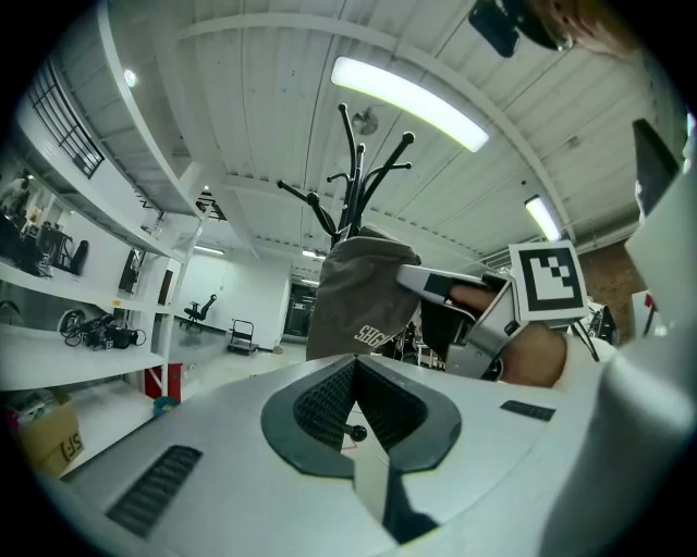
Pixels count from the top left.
1. Find the distance between the cap at (354,300) and the camera. Answer in a sentence.
The cap at (354,300) sits about 0.21 metres away.
2. Find the distance between the spot at pixel (371,292) and the camera. Answer in a sentence.
The spot at pixel (371,292) sits about 0.21 metres away.
3. Find the distance between the spot at pixel (261,326) and the camera. Answer in a sentence.
The spot at pixel (261,326) sits about 4.01 metres away.
4. Find the distance between the spot at pixel (281,174) and the camera. Answer in a sentence.
The spot at pixel (281,174) sits about 1.85 metres away.
5. Find the distance between the spot at pixel (388,220) and the camera. Answer in a sentence.
The spot at pixel (388,220) sits about 2.40 metres away.
